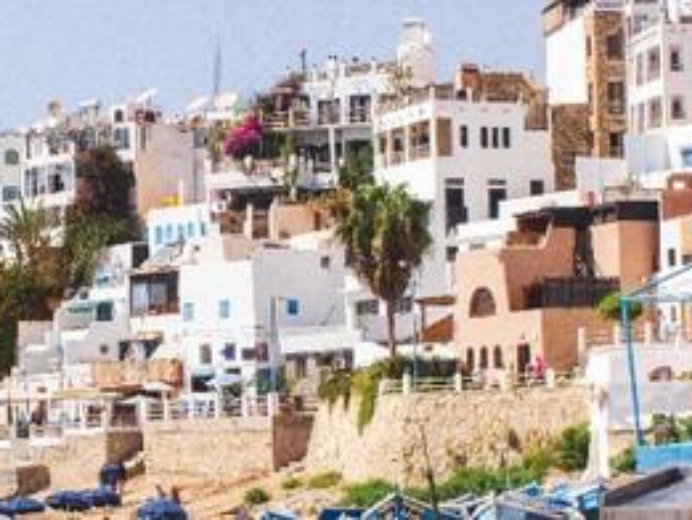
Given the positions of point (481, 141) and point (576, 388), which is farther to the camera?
point (481, 141)

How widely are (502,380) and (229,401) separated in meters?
11.0

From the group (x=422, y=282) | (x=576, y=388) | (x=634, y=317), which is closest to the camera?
(x=576, y=388)

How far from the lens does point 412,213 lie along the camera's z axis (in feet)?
202

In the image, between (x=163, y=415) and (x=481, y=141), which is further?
(x=481, y=141)

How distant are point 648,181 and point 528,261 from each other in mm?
7875

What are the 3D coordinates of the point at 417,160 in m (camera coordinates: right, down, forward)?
(1.98, -2.77, 78.62)

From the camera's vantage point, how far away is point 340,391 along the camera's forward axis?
57843 mm

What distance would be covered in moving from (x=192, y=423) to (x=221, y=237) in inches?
661

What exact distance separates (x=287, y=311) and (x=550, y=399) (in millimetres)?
25650

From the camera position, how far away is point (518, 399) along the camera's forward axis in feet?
168

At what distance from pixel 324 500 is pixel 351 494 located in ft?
7.51

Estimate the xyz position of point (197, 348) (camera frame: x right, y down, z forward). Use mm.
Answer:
(-4063, 2438, 77052)

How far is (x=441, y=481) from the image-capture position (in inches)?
2022

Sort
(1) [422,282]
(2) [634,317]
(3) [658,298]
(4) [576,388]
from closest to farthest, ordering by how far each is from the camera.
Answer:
(3) [658,298] < (4) [576,388] < (2) [634,317] < (1) [422,282]

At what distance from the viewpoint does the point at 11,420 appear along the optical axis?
75267mm

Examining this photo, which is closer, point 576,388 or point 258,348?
point 576,388

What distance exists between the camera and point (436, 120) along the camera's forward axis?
77.3 metres

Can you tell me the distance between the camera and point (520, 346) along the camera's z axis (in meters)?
61.4

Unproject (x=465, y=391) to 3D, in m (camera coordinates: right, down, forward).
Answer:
(2.22, 2.45, 52.89)

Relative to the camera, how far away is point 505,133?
78629 mm

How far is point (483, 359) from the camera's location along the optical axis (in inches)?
2474

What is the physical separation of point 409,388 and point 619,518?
1260 inches
